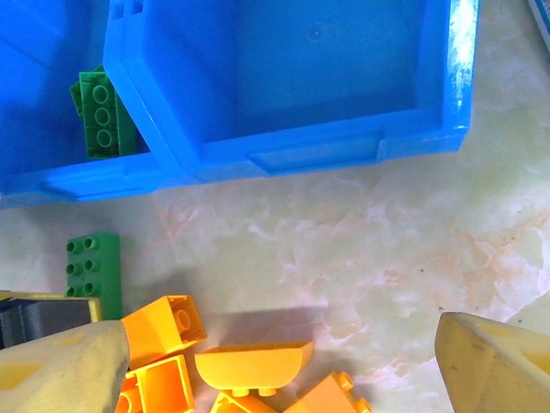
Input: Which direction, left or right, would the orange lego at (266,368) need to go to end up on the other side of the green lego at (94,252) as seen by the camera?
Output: Left.
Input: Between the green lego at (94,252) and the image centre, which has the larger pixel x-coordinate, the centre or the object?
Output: The centre.
